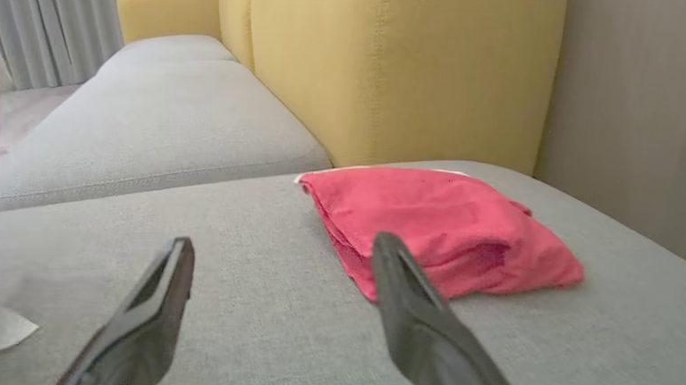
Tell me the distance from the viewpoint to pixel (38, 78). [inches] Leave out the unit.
126.8
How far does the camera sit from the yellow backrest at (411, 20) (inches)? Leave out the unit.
24.1
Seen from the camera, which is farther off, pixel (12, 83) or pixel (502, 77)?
pixel (12, 83)
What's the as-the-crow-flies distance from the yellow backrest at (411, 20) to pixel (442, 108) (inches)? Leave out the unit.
5.1
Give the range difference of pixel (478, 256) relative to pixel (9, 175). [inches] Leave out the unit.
-11.8
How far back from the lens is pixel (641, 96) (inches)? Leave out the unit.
24.5
